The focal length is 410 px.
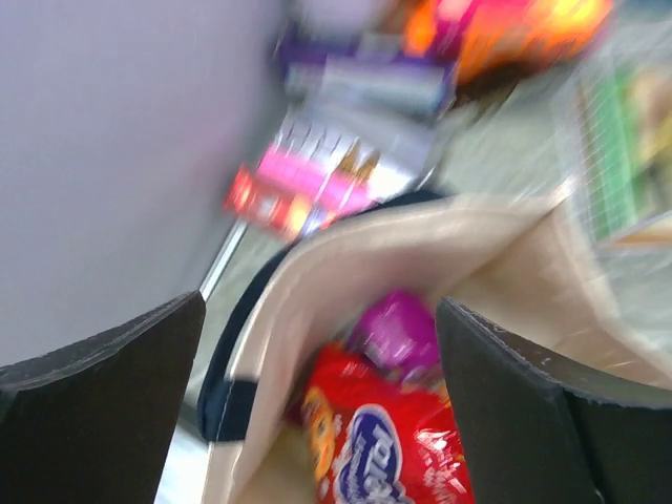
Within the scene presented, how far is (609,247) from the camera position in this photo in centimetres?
44.8

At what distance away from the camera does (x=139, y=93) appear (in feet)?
1.060

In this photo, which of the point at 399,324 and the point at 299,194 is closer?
the point at 399,324

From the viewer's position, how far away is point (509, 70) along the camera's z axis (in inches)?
17.38

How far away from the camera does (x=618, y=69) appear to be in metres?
0.497

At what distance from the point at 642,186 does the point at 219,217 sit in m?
0.476

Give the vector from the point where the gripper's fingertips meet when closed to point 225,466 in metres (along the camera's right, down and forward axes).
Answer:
(-0.056, 0.103, 0.083)

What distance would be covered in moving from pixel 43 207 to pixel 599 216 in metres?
0.510

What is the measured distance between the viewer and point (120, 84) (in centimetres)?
30.4

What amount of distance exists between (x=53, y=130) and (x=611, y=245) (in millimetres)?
527

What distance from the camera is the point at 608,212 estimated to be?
1.402 ft

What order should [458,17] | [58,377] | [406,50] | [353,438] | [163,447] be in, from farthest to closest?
[406,50] > [458,17] > [353,438] > [163,447] > [58,377]

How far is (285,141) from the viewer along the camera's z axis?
1.641 ft

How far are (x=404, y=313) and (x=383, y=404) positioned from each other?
90 millimetres

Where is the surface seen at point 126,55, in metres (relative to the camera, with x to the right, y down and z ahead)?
(-0.153, -0.146, 0.298)

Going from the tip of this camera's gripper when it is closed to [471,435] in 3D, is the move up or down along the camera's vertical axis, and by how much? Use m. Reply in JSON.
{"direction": "down", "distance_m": 0.030}

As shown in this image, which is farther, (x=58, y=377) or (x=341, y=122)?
(x=341, y=122)

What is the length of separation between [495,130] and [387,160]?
15.6 cm

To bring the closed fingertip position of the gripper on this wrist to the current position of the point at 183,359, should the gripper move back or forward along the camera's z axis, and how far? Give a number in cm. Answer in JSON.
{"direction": "back", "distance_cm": 2.0}

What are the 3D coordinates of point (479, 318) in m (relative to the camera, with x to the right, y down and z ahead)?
(0.042, 0.018, 0.118)

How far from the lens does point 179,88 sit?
359 millimetres

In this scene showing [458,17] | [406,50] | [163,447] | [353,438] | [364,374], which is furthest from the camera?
[406,50]

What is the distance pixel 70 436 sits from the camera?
0.247 feet

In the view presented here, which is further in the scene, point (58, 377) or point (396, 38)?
point (396, 38)

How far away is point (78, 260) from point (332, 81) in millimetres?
302

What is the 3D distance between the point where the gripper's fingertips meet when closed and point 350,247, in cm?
13.6

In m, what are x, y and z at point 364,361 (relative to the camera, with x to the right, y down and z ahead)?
(0.025, 0.089, 0.343)
